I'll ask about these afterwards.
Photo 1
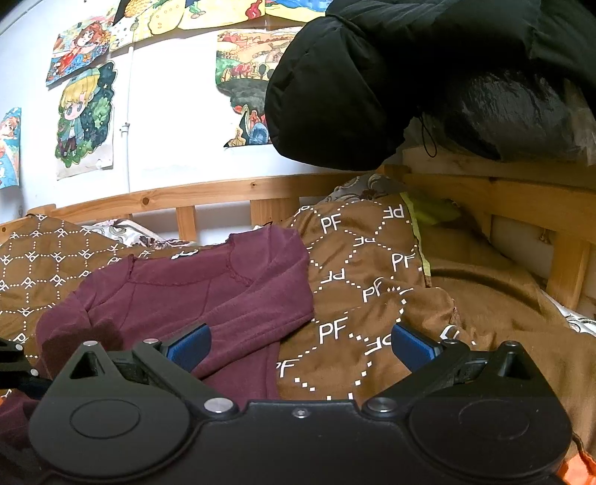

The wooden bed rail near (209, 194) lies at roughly 641 mm from the camera.
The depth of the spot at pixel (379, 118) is 360 mm.
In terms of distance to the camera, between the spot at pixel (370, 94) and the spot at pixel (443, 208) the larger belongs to the spot at pixel (443, 208).
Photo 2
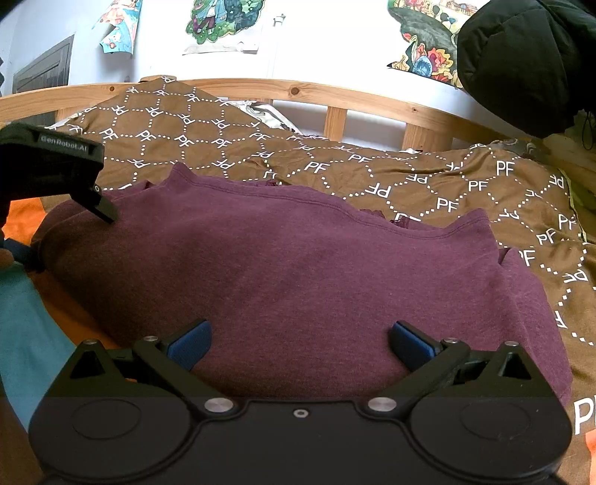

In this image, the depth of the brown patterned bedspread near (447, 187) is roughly 374 mm.
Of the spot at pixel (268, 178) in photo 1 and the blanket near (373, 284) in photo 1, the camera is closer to the blanket near (373, 284) in photo 1.
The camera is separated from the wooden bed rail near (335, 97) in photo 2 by 577 mm.
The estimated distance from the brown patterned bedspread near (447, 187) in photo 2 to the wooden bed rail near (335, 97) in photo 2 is 367 mm.
